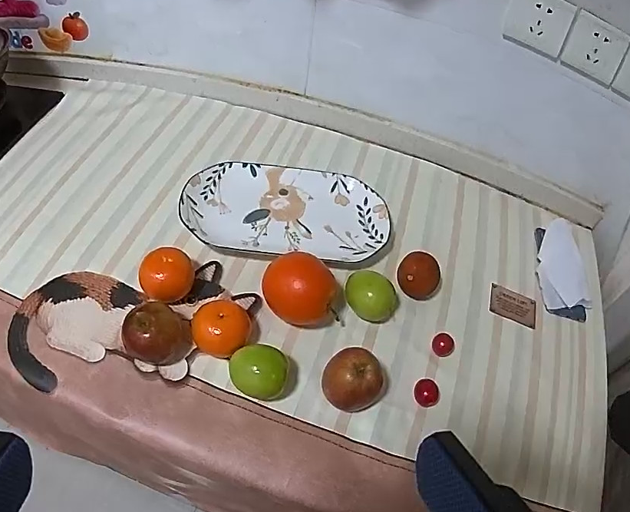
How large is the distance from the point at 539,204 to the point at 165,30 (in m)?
0.676

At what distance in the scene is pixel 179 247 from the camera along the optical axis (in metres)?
0.563

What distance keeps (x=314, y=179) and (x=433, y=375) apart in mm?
308

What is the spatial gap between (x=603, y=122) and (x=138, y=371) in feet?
2.352

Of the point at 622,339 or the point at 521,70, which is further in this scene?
the point at 622,339

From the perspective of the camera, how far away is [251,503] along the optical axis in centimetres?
45.3

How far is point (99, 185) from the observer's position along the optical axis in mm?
611

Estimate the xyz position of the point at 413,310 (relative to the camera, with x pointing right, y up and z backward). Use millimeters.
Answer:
(121, -64, -559)

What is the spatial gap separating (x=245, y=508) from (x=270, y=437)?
4.89 inches

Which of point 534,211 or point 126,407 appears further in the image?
point 534,211

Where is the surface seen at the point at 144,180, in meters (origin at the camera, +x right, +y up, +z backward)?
(-0.236, 0.109, -0.626)

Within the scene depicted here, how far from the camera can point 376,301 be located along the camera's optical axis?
0.509m

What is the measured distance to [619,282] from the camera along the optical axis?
0.642 meters

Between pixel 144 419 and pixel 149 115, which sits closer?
pixel 144 419

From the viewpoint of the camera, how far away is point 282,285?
486mm

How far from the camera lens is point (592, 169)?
0.658 m

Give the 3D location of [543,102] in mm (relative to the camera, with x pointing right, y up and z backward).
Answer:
(344, 226, -610)

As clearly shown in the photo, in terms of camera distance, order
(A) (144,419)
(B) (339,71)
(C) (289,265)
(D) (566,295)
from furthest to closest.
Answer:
(B) (339,71)
(D) (566,295)
(C) (289,265)
(A) (144,419)

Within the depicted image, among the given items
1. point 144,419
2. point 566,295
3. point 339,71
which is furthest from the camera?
point 339,71

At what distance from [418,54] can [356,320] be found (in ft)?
1.264

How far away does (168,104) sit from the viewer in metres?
0.745

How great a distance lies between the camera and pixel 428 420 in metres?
0.476

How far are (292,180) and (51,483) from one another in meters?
0.993
